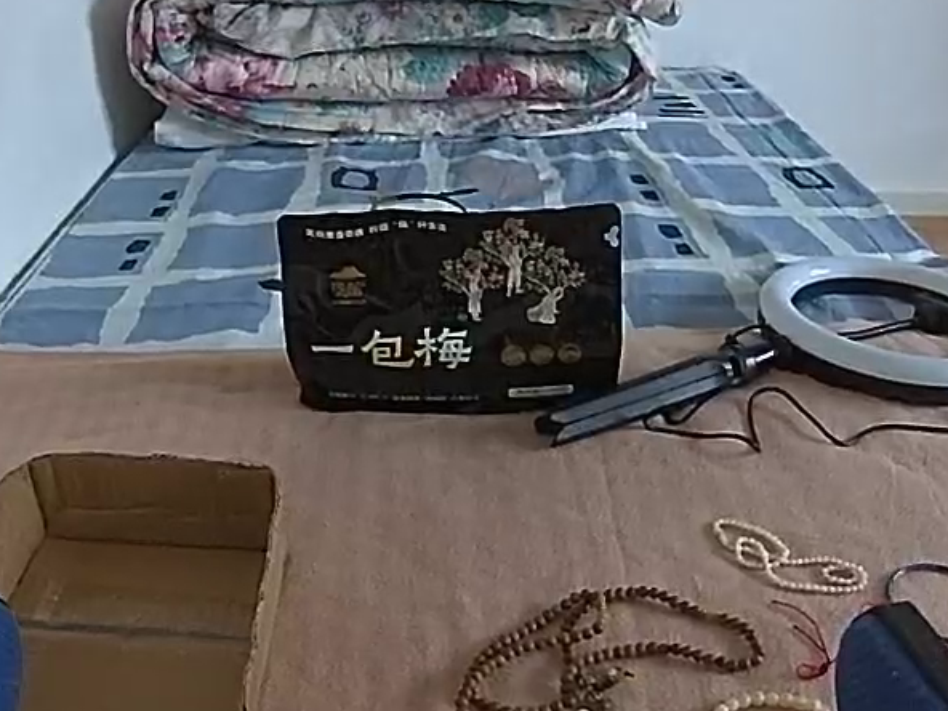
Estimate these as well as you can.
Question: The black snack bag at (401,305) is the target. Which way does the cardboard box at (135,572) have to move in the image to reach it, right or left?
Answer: right

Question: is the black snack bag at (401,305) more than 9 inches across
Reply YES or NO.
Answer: NO

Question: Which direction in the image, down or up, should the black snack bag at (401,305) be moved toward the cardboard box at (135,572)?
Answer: down

